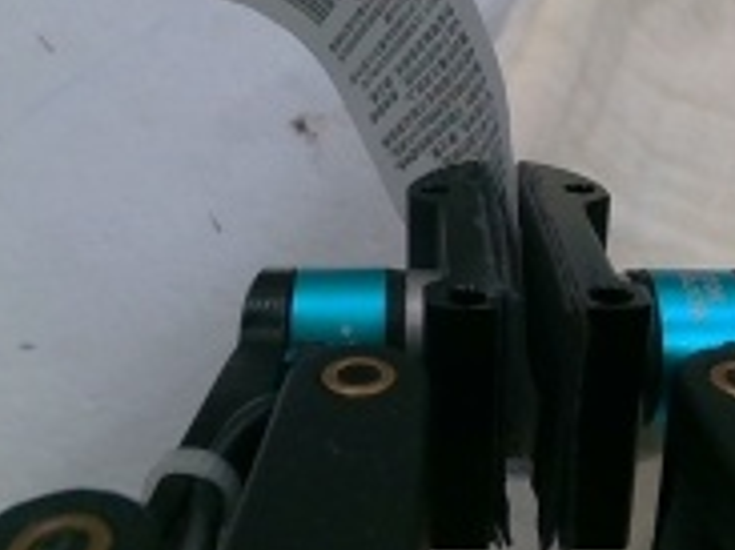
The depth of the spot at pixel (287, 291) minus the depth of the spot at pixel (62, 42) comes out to -9.4 centimetres.
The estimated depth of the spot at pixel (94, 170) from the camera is 16.8 centimetres.
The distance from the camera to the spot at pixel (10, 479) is 14.5 centimetres.
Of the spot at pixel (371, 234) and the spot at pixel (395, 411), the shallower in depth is the spot at pixel (395, 411).
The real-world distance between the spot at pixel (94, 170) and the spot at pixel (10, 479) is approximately 5.7 centimetres.
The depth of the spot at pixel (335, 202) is 16.7 centimetres.
